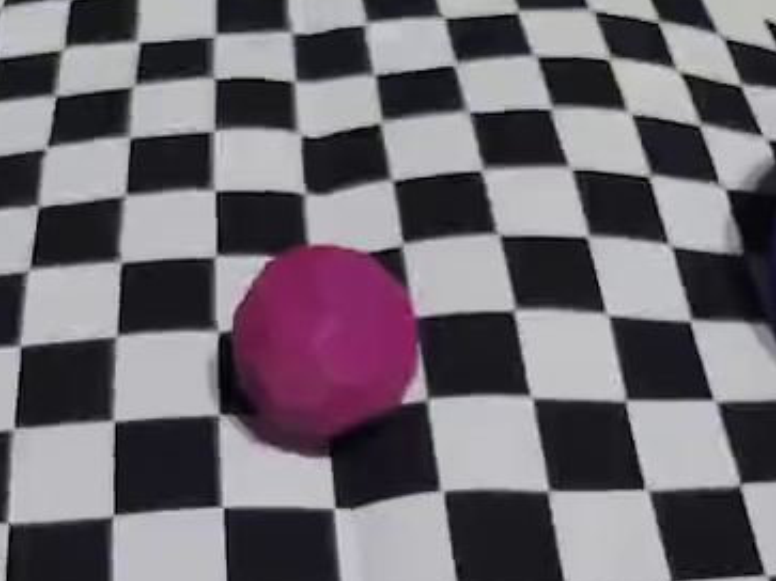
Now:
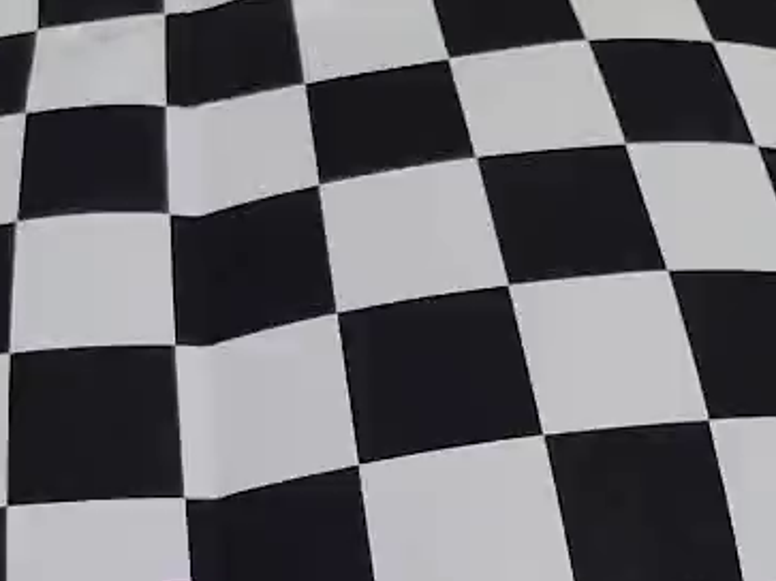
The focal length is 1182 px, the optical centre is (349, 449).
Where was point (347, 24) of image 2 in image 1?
[400, 46]
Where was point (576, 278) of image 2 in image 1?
[519, 172]
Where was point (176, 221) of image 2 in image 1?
[305, 140]
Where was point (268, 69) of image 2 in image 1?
[354, 67]
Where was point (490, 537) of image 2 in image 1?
[468, 279]
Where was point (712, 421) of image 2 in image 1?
[590, 240]
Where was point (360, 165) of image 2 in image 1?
[405, 116]
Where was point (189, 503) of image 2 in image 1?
hidden
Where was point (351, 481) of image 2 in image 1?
[397, 254]
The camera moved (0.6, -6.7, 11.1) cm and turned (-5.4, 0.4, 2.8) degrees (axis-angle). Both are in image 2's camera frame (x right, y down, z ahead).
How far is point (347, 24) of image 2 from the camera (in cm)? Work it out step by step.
In image 1: (400, 46)
Lens distortion: too large to triangulate
Depth ~ 16.0 cm
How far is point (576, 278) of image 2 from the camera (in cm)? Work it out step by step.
In image 1: (519, 172)
Lens distortion: too large to triangulate
Depth ~ 13.7 cm
